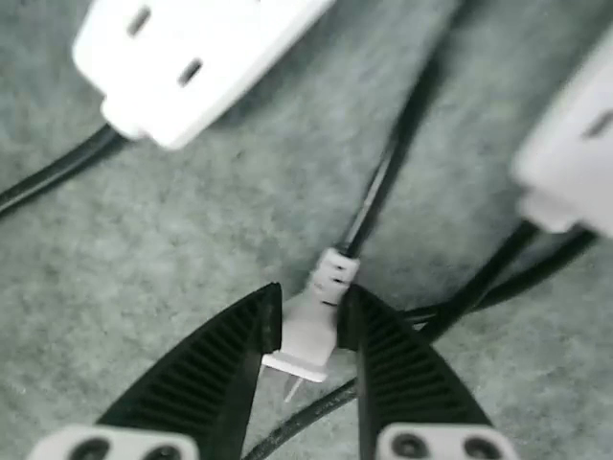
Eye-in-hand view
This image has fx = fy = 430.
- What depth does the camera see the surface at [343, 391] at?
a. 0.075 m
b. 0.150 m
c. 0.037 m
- b
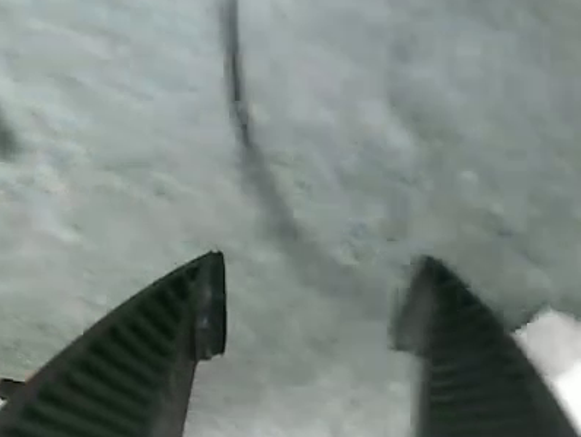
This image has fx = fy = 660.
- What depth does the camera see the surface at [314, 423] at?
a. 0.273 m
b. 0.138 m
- a
